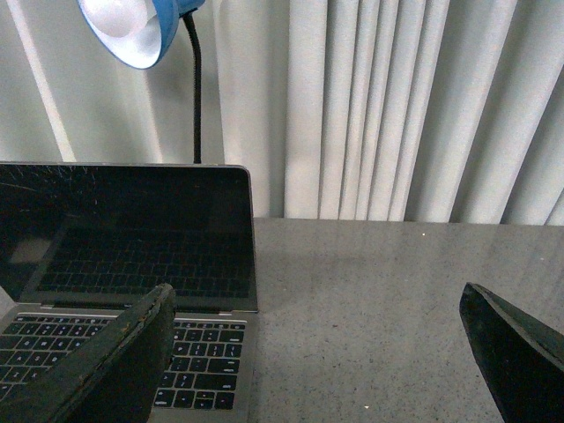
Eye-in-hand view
Input: teleop check: sideways distance from claw to the blue lamp near (136, 30) in cm? Roughly is fine. Reply in plain English.
Output: It's 15 cm left.
Input: Determine the axial distance between the fingertips and the blue lamp near (136, 30). (Unit: cm) Roughly is fine. Reply in plain English.
Output: Approx. 31 cm.
